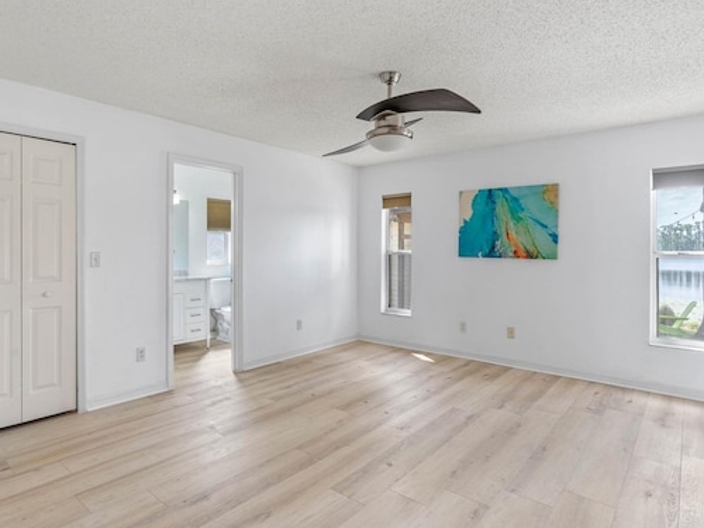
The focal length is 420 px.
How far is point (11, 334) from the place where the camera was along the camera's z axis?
287cm

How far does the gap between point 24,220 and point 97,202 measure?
0.54 meters

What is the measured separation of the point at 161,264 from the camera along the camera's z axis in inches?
147

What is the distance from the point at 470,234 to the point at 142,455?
401 centimetres

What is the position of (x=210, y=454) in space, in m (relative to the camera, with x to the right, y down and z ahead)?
(-0.91, 1.21, 2.66)

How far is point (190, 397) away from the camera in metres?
3.64

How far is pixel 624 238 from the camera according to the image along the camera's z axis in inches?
168

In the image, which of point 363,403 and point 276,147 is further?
point 276,147

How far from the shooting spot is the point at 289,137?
174 inches

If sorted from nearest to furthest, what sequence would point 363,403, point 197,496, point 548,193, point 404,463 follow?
1. point 197,496
2. point 404,463
3. point 363,403
4. point 548,193

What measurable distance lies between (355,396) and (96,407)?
7.10 feet

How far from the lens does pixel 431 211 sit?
214 inches

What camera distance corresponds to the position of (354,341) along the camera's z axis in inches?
238

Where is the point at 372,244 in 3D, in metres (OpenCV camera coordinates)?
(0.27, -0.29, 6.05)

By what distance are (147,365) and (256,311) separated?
1346 millimetres

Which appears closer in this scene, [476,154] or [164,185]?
[164,185]

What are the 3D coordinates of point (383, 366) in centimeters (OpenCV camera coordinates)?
(33, 114, 478)

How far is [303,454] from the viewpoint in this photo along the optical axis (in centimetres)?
272

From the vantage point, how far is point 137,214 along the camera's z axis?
11.6ft

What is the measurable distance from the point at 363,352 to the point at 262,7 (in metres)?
4.18

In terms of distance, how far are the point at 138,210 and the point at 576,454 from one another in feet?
12.4

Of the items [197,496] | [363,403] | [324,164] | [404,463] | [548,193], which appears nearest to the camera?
[197,496]

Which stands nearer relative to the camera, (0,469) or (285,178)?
(0,469)
